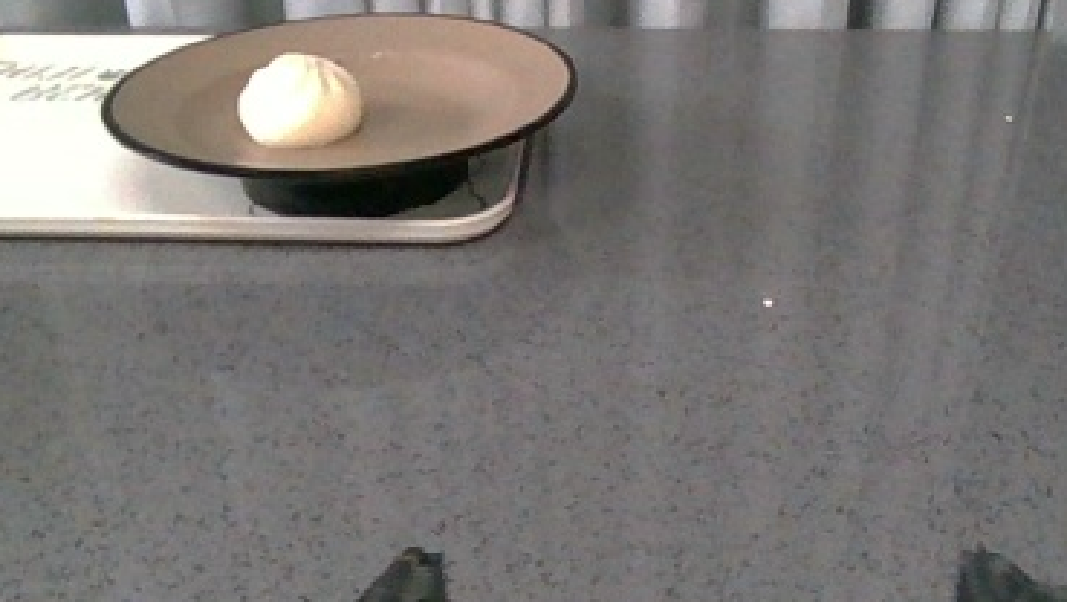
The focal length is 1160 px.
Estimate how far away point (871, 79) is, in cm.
73.7
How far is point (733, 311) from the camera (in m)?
0.47
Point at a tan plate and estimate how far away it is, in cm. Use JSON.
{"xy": [452, 85], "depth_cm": 61.8}
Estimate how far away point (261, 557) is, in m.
0.34
